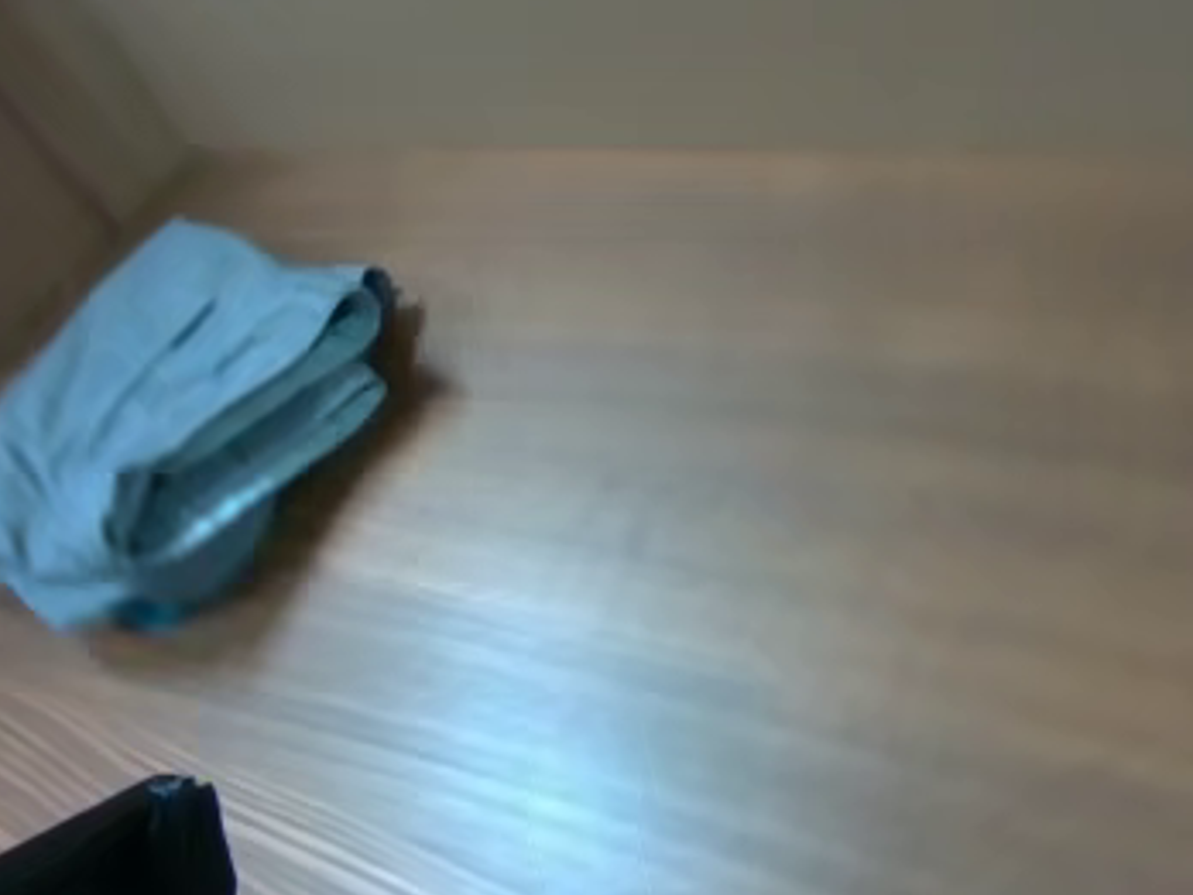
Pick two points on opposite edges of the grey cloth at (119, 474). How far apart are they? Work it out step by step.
Real size ≈ 25.7 cm
Endpoints: (15, 588), (310, 267)
Size in pixels = √((310 − 15)² + (588 − 267)²) = 436 px
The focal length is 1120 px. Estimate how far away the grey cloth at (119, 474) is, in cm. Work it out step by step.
Depth = focal length × real size / size in pixels = 1120 × 25.7 / 436 = 66.0 cm
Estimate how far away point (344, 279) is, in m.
0.702
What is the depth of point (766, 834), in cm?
47.5
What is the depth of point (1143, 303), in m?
0.597
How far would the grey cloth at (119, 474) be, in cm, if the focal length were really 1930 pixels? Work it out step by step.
Depth = focal length × real size / size in pixels = 1930 × 25.7 / 436 = 113.8 cm
